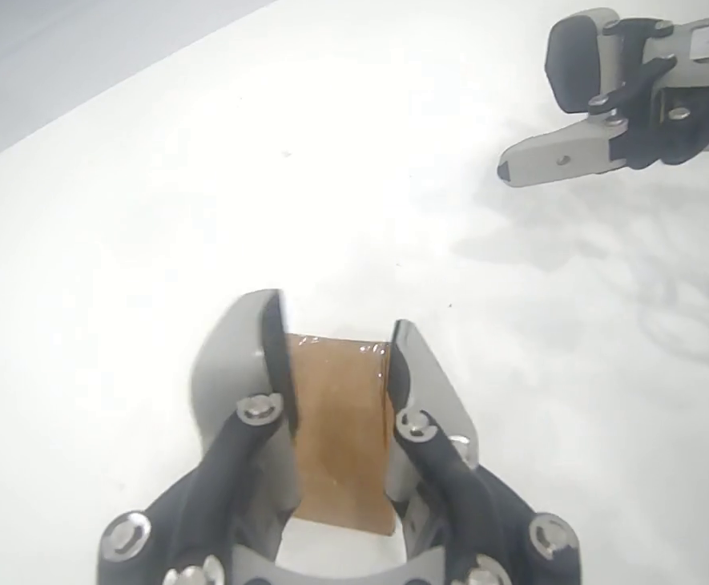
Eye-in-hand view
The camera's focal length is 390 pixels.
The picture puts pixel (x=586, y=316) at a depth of 0.261 m.
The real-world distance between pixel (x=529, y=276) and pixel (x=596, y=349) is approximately 0.065 m.
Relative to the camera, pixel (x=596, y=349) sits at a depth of 0.251 m.
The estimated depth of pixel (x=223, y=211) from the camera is 0.319 m.
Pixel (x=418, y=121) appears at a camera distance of 0.339 m.
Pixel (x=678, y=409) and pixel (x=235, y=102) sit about 0.420 m from each other.
